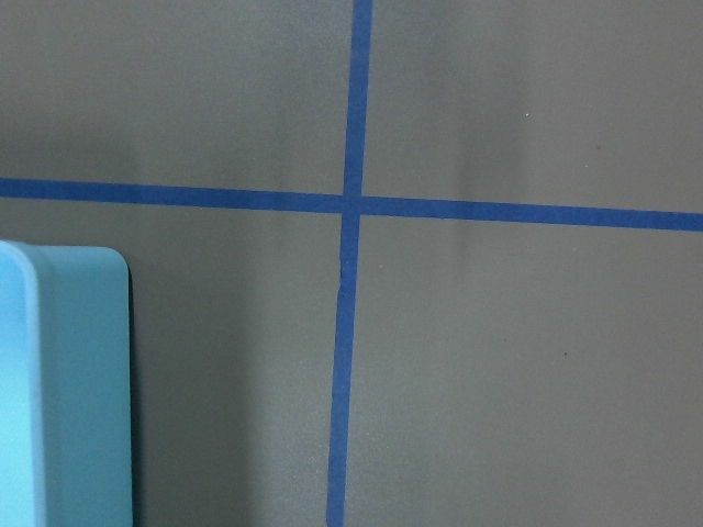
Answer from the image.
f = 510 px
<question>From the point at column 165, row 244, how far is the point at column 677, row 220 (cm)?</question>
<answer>approximately 28.8 centimeters</answer>
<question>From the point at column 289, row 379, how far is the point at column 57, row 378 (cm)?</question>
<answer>approximately 12.6 centimeters</answer>
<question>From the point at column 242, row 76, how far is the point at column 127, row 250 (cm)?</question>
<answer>approximately 11.2 centimeters</answer>
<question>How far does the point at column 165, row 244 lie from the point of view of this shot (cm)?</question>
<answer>approximately 27.5 centimeters</answer>
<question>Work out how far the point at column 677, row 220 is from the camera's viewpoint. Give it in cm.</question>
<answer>approximately 28.9 centimeters</answer>
